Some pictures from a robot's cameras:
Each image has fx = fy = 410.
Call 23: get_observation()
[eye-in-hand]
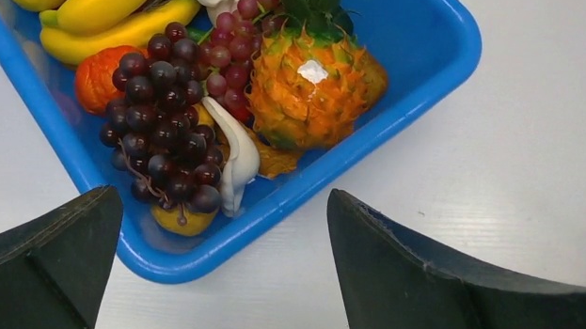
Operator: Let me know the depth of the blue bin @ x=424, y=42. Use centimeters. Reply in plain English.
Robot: 33.5 centimeters.
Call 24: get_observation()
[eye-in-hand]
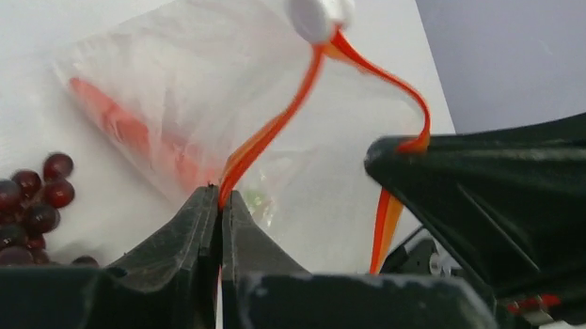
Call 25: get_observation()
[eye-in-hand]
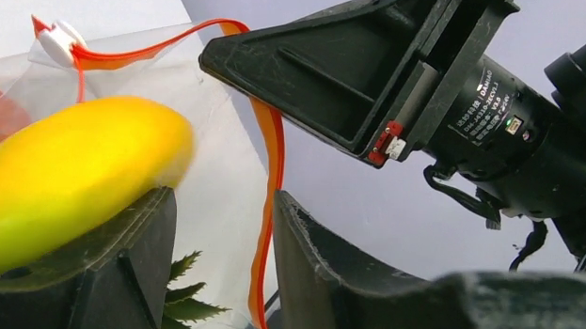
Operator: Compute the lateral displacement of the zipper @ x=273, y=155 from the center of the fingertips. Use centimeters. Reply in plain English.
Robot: My estimate is 2.4 centimeters to the right.
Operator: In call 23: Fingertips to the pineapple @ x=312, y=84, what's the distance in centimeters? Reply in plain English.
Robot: Roughly 18.2 centimeters.
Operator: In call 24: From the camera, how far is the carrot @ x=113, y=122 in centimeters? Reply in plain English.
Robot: That's 31.6 centimeters.
